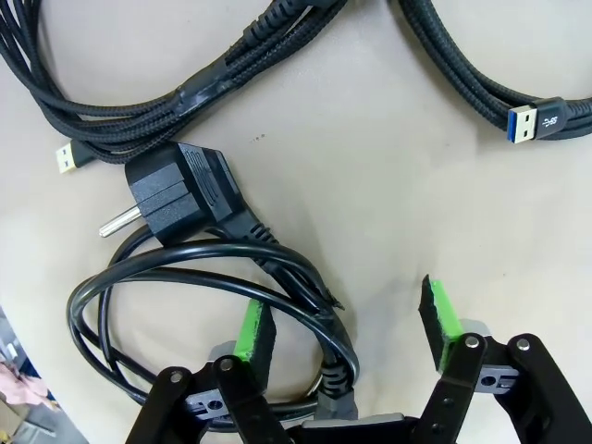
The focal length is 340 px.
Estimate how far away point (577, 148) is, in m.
0.122
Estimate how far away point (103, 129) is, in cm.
11.6
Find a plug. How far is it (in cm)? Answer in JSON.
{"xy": [183, 187], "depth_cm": 10.8}
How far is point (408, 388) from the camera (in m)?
0.185
